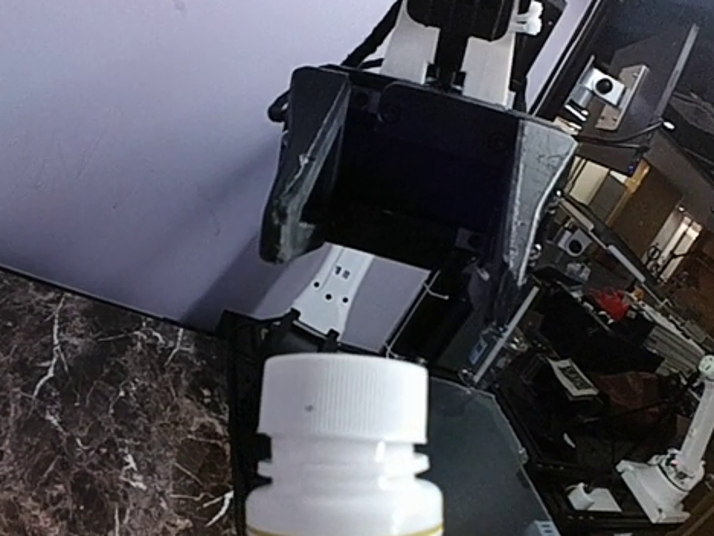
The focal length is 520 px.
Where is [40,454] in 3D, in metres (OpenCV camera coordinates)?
(-0.295, 0.170, 0.404)

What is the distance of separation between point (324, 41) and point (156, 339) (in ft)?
1.45

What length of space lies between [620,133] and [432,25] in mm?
641

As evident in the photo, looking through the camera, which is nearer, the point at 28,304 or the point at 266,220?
the point at 266,220

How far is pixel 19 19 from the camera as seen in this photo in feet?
1.69

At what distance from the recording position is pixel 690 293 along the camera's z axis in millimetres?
3816

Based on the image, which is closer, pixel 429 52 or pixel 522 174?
pixel 522 174

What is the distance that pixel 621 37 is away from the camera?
68.0 centimetres

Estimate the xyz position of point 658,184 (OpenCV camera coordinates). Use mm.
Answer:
(2481, -718, 3804)

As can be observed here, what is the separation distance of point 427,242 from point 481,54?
7.5cm

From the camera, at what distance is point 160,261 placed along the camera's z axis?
2.362 ft

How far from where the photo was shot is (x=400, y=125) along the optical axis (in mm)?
185

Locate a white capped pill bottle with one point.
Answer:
(342, 527)

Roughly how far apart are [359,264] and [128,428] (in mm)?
304

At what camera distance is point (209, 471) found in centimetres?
50.3

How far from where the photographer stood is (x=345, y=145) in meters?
0.20

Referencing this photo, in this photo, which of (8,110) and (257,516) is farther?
(8,110)

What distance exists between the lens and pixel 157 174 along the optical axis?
2.166 feet
